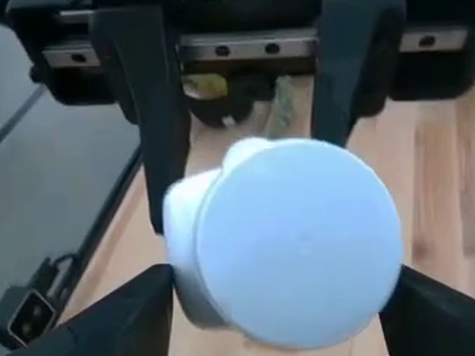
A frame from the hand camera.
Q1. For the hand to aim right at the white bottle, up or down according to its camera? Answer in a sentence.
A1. Camera frame says up.

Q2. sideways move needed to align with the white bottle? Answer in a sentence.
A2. My estimate is 2 mm to the left.

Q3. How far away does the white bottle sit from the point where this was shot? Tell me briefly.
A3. Looks like 87 mm.

